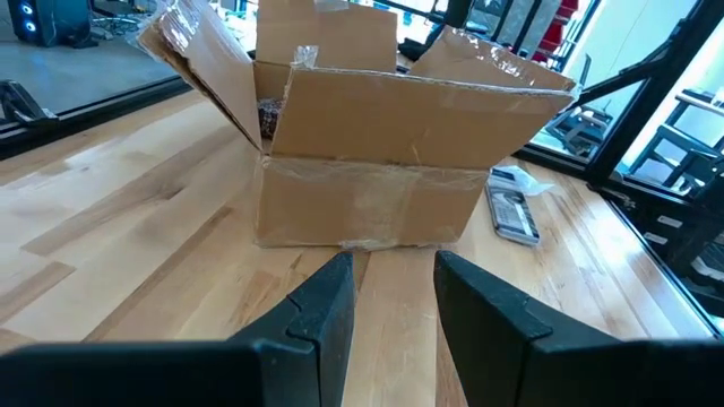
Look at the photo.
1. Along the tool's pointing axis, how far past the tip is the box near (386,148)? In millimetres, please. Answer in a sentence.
Measured along the approach axis, the fingertips are short of the box near (386,148) by 188 millimetres.
